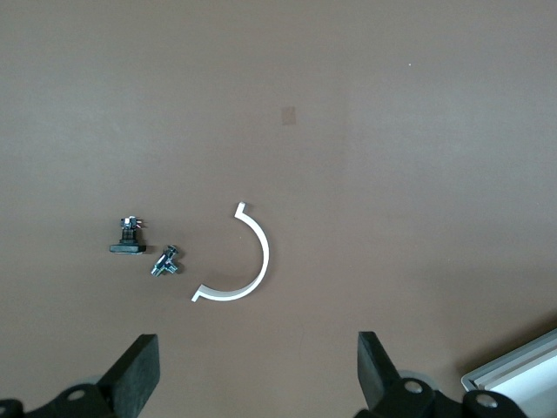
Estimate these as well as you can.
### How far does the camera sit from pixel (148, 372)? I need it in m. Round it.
The camera is 0.14 m from pixel (148, 372).

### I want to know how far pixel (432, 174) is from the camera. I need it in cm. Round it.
It's about 57 cm away.

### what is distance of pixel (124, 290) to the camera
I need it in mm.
609 mm, roughly.

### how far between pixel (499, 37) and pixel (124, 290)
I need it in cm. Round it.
Roughly 77 cm in a straight line.

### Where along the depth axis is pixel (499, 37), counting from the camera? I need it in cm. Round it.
About 54 cm from the camera.

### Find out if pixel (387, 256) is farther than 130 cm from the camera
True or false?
False.

